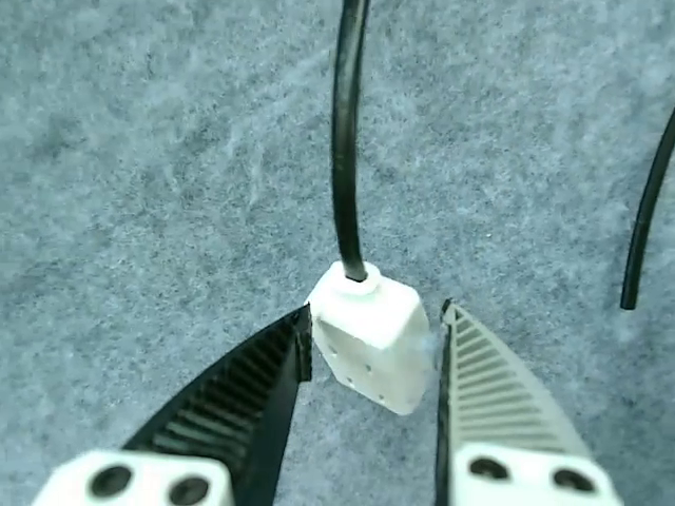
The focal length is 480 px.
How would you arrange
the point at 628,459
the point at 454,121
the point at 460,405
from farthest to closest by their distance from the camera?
the point at 628,459 > the point at 454,121 > the point at 460,405

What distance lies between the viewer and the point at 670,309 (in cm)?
15.9

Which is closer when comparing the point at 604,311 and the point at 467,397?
the point at 467,397

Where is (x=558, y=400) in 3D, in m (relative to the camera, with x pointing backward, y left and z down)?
(-0.168, -0.078, 0.052)

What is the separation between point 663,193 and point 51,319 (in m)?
0.207

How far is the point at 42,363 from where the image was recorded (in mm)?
170

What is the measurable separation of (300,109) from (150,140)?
48 millimetres

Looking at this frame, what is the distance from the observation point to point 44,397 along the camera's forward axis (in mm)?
173

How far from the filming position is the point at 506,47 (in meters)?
0.140

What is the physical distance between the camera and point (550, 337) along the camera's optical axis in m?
0.163

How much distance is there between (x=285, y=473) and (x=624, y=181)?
15.4cm

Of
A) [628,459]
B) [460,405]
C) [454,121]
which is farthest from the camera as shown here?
[628,459]

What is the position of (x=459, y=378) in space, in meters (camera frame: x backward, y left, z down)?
(-0.098, -0.025, 0.026)

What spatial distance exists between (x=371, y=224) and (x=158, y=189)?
0.228 feet

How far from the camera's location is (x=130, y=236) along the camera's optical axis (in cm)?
15.8

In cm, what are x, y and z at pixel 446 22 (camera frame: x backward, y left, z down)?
(-13.9, -3.2, -6.7)

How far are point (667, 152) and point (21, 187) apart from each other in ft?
0.663

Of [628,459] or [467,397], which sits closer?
[467,397]

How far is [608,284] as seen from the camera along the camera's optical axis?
15.7 centimetres

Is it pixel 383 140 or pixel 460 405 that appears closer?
pixel 460 405

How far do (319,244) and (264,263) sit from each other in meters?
0.020

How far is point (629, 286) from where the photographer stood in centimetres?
15.1

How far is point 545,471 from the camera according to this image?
0.073 metres
